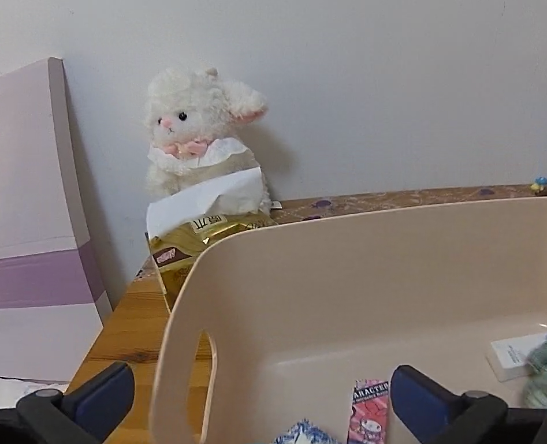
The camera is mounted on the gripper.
<question>What depth would a depth sensor at the camera report for the spot at (288, 238)?</question>
<answer>Roughly 11.8 inches.</answer>
<question>With the spot at (500, 435) as zero, what's the depth of the spot at (486, 372)?</question>
<answer>The spot at (486, 372) is 8.3 inches farther back.</answer>
<question>Camera-to-spot at (282, 217) range?</question>
<answer>The camera is 23.8 inches from the spot at (282, 217).</answer>
<question>How much distance lies between the spot at (500, 435) and the spot at (282, 217), point to point?</question>
<answer>I'd say 20.8 inches.</answer>
<question>What's the z-distance of the spot at (532, 204) from the camera?</question>
<answer>11.3 inches from the camera.</answer>
<question>Hey, which is nearer the camera, the spot at (43, 53) or the spot at (246, 242)?</question>
<answer>The spot at (246, 242) is in front.</answer>
<question>Give the 3D distance separating the spot at (43, 53) and the spot at (288, 238).</question>
<answer>Around 21.6 inches.</answer>
